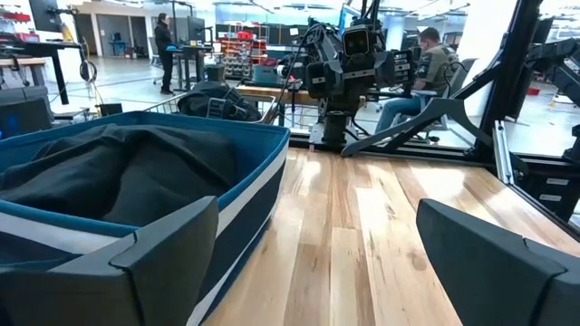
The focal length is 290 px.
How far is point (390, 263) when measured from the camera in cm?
35.3

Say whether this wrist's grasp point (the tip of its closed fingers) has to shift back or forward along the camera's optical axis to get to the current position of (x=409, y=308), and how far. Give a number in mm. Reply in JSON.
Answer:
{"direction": "forward", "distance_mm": 182}

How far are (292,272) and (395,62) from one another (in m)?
0.401

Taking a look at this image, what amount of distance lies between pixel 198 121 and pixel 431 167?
1.669 ft

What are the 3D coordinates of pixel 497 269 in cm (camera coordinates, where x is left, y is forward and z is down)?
(-4.9, 7.0, 2.5)

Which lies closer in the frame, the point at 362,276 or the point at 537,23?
the point at 362,276

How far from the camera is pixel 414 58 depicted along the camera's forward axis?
516 mm

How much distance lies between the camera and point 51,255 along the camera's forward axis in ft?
0.744

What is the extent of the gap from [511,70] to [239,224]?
2.574 feet

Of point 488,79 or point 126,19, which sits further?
point 126,19

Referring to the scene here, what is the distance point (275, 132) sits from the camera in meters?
0.437

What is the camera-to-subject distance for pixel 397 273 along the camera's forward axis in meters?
0.336

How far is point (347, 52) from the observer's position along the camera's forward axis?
1.779 ft

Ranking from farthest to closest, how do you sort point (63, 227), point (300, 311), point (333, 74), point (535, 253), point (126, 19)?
point (126, 19) → point (333, 74) → point (300, 311) → point (63, 227) → point (535, 253)

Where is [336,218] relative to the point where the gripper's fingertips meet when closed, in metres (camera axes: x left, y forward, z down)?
(-0.056, 0.326, 0.059)

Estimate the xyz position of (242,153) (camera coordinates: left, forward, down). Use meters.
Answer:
(0.078, 0.460, -0.019)

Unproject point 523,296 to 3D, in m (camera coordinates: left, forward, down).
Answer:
(-0.050, 0.063, 0.029)

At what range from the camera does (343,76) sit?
21.98 inches

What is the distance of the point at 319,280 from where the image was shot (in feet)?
1.056

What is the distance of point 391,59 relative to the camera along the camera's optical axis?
51.0 cm

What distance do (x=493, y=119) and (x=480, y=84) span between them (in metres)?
0.100

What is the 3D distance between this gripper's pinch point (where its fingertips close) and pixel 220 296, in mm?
232

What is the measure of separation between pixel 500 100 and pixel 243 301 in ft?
2.638

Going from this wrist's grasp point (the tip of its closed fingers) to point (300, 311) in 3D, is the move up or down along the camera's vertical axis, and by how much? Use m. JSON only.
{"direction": "down", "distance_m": 0.122}

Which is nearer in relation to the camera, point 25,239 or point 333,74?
point 25,239

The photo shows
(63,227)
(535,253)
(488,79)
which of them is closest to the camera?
(535,253)

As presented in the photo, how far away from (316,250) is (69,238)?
25.4 cm
